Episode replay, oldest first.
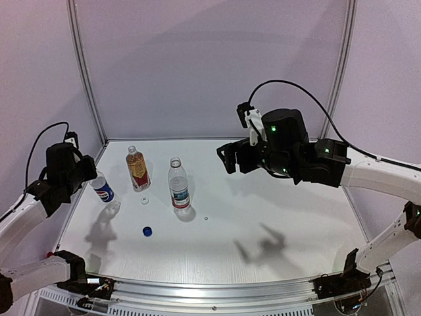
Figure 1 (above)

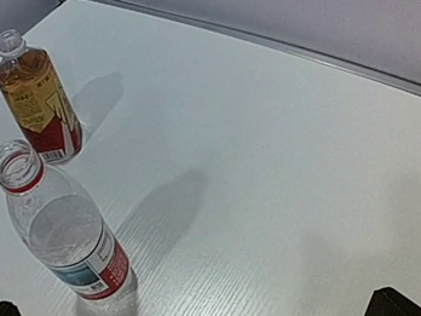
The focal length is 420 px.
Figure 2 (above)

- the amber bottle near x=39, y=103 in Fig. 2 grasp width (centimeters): 7.1
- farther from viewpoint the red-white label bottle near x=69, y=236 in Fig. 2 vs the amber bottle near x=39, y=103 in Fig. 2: amber bottle
